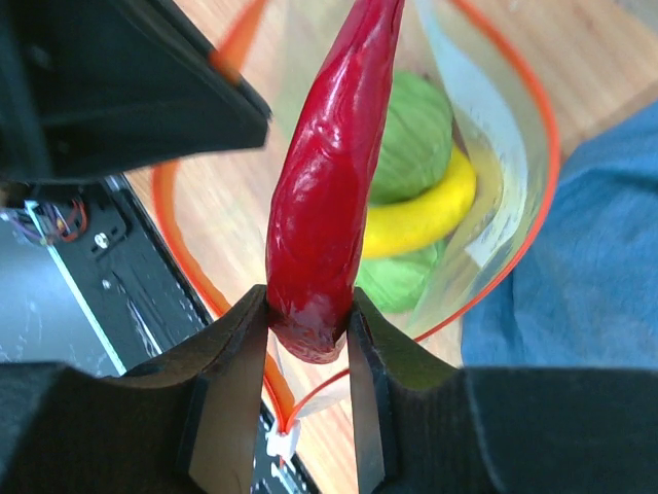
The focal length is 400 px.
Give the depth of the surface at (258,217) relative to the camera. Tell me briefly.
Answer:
41.5 centimeters, roughly.
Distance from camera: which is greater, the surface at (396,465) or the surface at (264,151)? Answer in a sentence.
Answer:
The more distant is the surface at (264,151).
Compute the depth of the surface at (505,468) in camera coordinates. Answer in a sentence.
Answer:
The depth is 3.1 centimeters.
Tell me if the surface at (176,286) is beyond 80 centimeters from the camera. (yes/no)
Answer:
No.
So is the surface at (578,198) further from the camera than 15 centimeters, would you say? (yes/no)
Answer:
Yes.
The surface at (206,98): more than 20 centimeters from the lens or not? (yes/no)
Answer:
No.
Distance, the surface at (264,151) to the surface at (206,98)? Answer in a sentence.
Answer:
That's roughly 27.6 centimeters.
